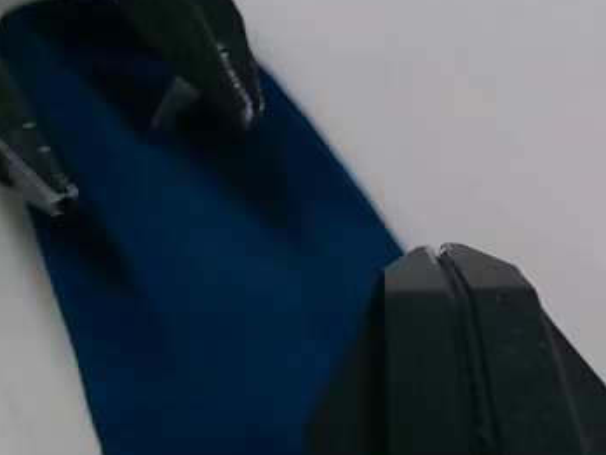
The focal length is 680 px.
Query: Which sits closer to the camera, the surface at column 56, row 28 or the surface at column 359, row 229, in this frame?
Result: The surface at column 359, row 229 is closer.
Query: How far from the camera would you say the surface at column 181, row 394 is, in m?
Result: 0.134 m or so.
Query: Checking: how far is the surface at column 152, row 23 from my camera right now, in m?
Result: Roughly 0.171 m.
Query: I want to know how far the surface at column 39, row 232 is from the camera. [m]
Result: Somewhere near 0.161 m.
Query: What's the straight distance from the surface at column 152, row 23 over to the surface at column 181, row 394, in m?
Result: They're about 0.090 m apart.
